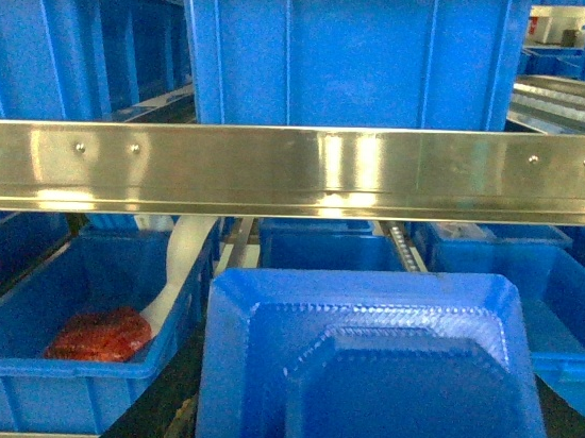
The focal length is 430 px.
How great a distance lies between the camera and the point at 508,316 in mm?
63

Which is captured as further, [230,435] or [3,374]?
[3,374]

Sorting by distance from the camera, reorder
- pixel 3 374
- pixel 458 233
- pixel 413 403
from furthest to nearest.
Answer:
pixel 458 233 > pixel 3 374 > pixel 413 403

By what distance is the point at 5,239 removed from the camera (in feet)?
3.615

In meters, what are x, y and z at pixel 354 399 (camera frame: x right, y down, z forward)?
(0.009, 0.025, 0.060)

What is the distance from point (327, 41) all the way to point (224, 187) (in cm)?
16.8

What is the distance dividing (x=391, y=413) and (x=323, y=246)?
108.5 centimetres

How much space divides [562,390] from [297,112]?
0.678 meters

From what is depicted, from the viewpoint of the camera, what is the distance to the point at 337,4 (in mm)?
388

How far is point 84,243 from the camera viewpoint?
1079 mm

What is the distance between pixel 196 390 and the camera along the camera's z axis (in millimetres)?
67

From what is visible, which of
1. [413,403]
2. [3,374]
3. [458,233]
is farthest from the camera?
[458,233]

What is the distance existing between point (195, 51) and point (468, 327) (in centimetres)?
40.5

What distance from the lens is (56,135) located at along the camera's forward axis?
1.247 ft

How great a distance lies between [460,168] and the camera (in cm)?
37.8

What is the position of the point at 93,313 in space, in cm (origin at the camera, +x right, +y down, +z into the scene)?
(-48.6, 23.0, 105.9)

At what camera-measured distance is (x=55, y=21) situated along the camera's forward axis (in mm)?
413

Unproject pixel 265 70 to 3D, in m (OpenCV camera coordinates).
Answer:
(-0.026, -0.145, 0.417)

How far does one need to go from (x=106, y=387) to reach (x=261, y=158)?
52.1 centimetres

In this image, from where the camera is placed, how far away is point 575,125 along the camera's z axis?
0.713m

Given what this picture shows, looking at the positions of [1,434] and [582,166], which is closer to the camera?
[582,166]

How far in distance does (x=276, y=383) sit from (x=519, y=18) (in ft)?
1.459

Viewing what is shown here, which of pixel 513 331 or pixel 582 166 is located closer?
pixel 513 331
